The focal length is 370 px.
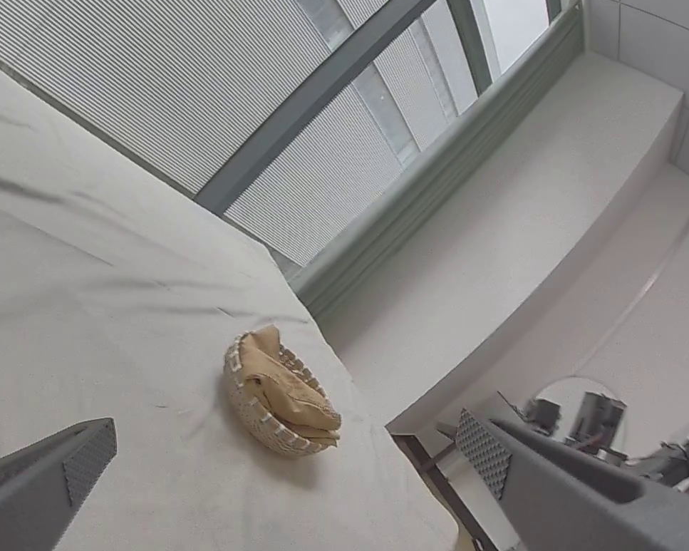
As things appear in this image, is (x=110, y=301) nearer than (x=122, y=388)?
No

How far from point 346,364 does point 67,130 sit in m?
1.93

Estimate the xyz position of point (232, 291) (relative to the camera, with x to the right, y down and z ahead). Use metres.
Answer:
(-0.323, 0.049, 1.041)

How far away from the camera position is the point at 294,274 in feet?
6.96

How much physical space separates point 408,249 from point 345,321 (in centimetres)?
60.8

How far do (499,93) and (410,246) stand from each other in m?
1.09

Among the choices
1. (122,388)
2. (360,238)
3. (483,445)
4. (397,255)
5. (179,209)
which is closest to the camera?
(483,445)

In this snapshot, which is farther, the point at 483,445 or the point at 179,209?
the point at 179,209

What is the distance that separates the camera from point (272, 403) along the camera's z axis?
599 millimetres

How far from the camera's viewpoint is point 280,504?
0.54 meters

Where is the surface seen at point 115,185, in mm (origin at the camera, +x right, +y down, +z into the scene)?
(-621, -241, 863)

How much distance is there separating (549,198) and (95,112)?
2374 millimetres

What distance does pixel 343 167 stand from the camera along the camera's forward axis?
5.998 ft

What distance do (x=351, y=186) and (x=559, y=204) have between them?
1257 millimetres

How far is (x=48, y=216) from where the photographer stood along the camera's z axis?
0.53 metres

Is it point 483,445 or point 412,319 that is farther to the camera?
point 412,319

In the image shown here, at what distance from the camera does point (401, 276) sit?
91.25 inches

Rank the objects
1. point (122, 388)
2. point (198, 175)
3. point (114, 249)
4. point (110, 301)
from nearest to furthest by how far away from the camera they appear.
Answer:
point (122, 388) < point (110, 301) < point (114, 249) < point (198, 175)

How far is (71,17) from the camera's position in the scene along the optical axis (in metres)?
0.79

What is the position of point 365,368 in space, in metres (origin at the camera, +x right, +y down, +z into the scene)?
(0.132, 0.560, 2.239)

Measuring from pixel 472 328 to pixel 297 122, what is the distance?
145.4cm

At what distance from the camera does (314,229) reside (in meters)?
2.00

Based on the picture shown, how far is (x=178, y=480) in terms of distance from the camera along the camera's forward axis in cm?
42.2
